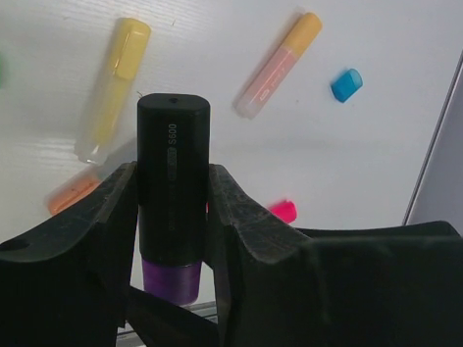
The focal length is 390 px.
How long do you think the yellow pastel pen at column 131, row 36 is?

That's around 0.118 m.

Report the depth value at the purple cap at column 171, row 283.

0.149 m or so.

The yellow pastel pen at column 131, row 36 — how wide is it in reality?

Approximately 0.022 m.

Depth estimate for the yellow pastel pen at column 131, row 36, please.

I'd say 0.287 m.

